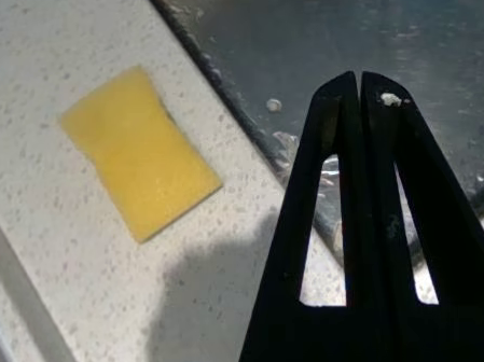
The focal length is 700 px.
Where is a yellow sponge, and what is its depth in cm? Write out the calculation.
Pixel: (156, 175)
Endpoints: (95, 90), (180, 214)
Size in pixels = √((180 - 95)² + (214 - 90)²) = 150 px
Actual size ≈ 9.5 cm
Depth = focal length × actual size / size in pixels = 700 × 9.5 / 150 = 44.3 cm
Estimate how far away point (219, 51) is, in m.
0.727
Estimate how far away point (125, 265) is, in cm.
42.2
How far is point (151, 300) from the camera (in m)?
0.415
